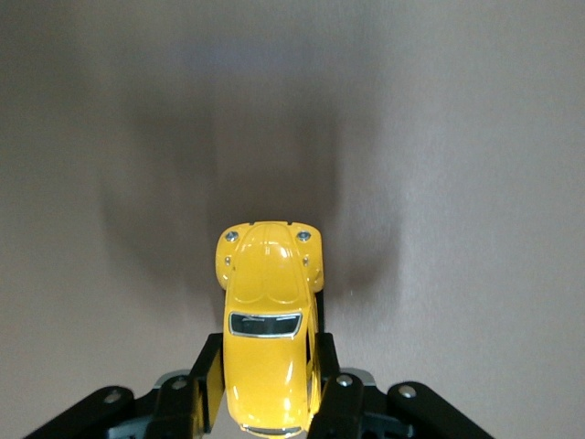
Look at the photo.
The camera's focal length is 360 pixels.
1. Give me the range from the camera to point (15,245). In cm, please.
approx. 17.7 centimeters
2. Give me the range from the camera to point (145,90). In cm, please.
approx. 15.9 centimeters
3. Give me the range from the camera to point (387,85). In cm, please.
approx. 15.2 centimeters
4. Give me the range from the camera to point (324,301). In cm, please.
approx. 17.0 centimeters
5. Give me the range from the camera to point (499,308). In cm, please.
approx. 16.6 centimeters
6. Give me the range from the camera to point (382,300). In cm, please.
approx. 16.9 centimeters
